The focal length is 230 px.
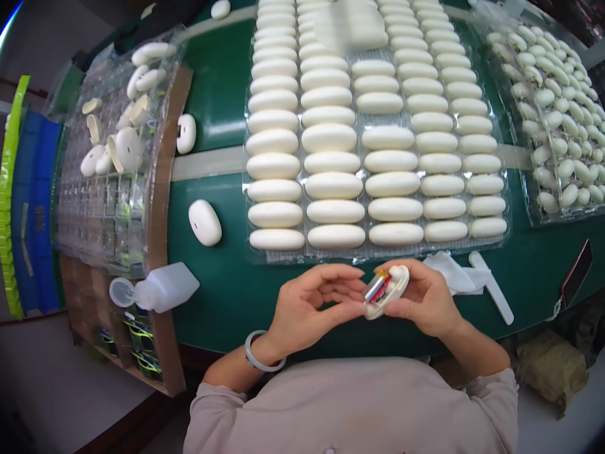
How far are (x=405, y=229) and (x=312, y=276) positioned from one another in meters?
0.131

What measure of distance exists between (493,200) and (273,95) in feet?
1.146

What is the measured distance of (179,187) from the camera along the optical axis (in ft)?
1.155

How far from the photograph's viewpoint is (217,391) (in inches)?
10.39

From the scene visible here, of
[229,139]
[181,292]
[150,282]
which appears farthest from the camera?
[229,139]

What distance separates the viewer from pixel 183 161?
0.347 metres

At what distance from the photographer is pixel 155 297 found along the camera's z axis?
25.8 cm

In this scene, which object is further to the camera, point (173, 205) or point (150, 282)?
point (173, 205)

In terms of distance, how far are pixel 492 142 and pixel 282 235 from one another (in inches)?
13.42

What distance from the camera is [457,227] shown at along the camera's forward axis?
0.875 feet

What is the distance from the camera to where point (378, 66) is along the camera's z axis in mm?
275

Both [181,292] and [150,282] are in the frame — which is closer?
[150,282]

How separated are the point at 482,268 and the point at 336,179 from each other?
0.840ft

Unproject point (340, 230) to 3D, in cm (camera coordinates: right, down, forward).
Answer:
(4.6, 0.4, 27.6)

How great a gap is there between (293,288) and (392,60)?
1.217 feet

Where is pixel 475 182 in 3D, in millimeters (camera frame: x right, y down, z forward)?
(238, -58, 253)

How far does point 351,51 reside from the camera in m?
0.283

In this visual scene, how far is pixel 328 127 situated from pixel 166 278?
300mm

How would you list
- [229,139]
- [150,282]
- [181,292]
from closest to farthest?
[150,282] → [181,292] → [229,139]

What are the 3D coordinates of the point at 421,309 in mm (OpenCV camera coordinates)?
(123, 87, 210)

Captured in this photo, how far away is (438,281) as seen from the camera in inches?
8.73

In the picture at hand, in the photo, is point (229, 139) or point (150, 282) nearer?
point (150, 282)

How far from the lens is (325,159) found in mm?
275
